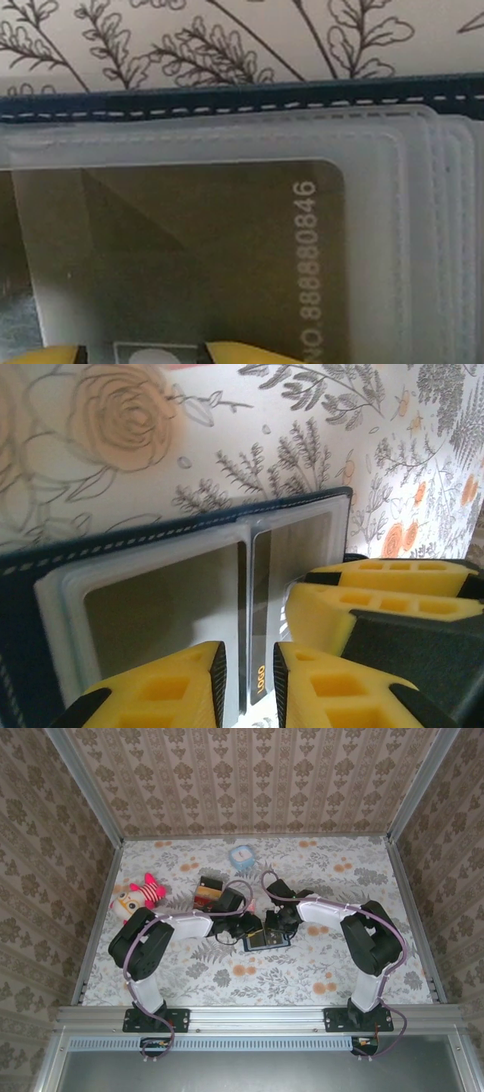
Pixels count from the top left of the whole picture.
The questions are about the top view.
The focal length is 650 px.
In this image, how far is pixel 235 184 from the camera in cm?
8.5

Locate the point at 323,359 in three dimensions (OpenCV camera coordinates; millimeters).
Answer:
(11, 24, 93)

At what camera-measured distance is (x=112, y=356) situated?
9.8cm

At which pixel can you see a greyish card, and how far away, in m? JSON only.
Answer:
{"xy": [265, 244], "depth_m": 0.087}

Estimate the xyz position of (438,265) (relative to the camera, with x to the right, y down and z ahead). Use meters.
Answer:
(0.025, 0.010, 0.088)

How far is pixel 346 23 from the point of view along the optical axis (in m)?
0.086

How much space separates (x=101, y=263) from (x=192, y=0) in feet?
0.129

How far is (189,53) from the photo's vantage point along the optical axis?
0.090 m

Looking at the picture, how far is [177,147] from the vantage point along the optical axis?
0.084 m

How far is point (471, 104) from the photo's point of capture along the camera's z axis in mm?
84

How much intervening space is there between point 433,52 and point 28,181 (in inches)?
2.25

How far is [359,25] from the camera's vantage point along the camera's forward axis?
0.282 ft

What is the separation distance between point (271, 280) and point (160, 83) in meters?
0.031

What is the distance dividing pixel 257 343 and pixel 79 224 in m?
0.030

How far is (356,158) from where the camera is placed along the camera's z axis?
0.082 metres
